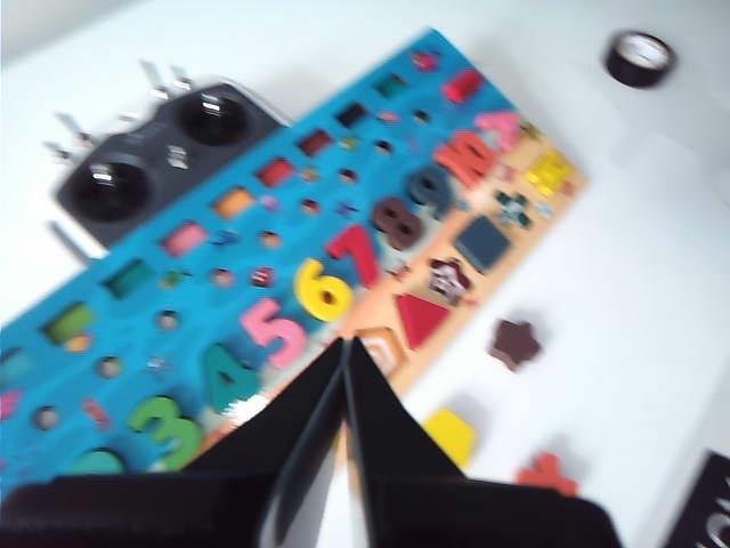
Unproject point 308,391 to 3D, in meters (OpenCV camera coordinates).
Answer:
(-0.013, 0.024, 0.107)

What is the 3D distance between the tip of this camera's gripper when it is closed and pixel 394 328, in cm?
20.0

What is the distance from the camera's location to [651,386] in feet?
1.150

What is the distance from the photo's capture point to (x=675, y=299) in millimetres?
386

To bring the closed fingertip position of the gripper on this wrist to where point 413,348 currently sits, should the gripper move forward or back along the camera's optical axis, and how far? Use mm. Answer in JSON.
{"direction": "forward", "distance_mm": 195}

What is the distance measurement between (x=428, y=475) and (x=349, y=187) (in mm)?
295

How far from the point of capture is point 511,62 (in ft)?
1.663

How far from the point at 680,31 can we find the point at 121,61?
1.856 ft

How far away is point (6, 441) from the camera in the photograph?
263mm

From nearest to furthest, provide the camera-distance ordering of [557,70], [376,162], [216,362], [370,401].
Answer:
[370,401] → [216,362] → [376,162] → [557,70]

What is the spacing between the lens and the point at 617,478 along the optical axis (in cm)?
31.6

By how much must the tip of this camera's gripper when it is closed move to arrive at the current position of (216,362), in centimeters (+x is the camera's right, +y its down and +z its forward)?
(-8.5, 2.9, 15.9)

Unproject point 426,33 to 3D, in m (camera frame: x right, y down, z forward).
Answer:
(0.043, -0.200, 0.426)

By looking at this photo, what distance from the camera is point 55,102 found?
45.4 centimetres

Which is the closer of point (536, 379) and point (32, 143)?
point (536, 379)

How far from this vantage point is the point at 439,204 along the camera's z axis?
370mm

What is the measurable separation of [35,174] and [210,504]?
444mm

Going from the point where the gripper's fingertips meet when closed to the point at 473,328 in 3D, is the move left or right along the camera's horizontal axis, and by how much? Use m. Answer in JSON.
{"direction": "right", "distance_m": 0.075}

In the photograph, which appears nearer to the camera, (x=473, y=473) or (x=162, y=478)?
(x=162, y=478)

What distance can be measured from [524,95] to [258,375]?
14.02 inches

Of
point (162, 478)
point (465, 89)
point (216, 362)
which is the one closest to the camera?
point (162, 478)

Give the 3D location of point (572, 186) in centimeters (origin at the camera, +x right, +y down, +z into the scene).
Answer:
(16.0, -7.2, 41.7)

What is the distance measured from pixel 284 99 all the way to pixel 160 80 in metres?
0.116

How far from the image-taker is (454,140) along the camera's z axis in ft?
1.287

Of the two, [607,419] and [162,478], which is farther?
[607,419]

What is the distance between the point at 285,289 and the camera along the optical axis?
1.062 ft

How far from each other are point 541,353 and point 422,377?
0.080 m
